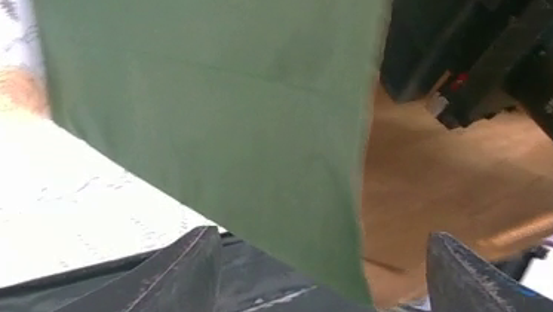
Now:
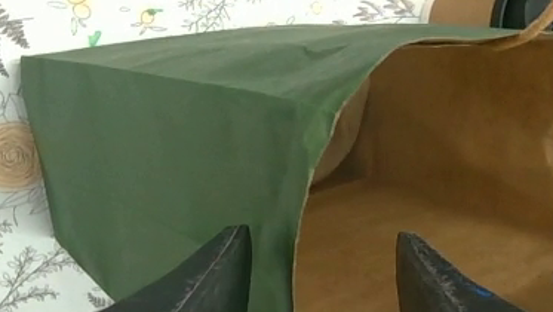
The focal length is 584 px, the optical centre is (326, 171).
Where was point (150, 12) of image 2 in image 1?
out of view
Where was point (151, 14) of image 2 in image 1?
out of view
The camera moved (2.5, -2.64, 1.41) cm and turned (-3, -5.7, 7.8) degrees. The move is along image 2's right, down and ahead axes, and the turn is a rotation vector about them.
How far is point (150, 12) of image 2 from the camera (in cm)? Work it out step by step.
Same point in image 1: out of view, so can't triangulate
Estimated depth ~ 36.0 cm
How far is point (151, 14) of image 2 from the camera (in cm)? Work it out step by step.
Same point in image 1: out of view, so can't triangulate
Estimated depth ~ 36.1 cm
